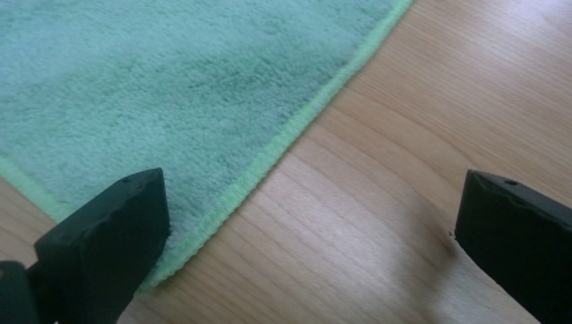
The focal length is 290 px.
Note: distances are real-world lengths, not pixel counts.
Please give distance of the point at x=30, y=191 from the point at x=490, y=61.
They're about 7.6 inches apart.
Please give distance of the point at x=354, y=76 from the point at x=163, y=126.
They're about 3.2 inches apart.
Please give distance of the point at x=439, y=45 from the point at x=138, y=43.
They're about 5.3 inches apart.
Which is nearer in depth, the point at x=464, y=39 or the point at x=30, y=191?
The point at x=30, y=191 is closer to the camera.
